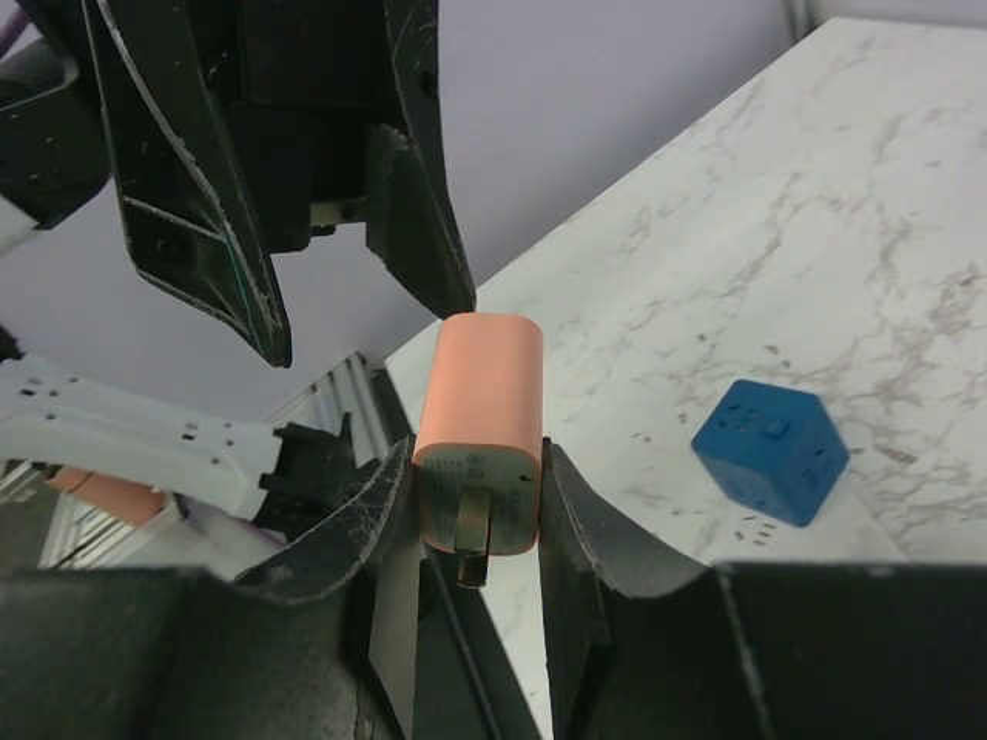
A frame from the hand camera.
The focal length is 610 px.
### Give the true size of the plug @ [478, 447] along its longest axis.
6.2cm.

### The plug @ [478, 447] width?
2.5cm.

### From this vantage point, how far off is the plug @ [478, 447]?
11.9cm.

